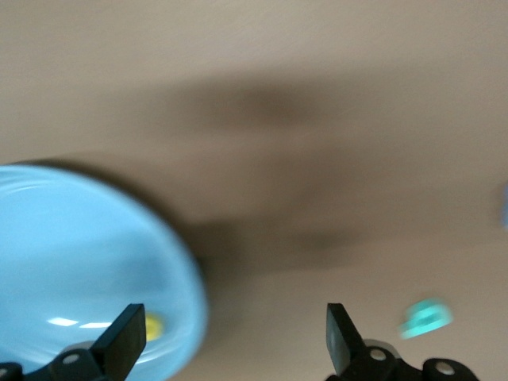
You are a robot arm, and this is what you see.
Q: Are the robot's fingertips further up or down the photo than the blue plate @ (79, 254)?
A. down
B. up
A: A
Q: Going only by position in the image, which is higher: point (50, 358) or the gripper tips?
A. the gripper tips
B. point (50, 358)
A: A
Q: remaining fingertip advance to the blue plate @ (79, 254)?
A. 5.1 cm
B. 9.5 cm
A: A
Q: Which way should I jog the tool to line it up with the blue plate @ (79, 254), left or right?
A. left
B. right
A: A
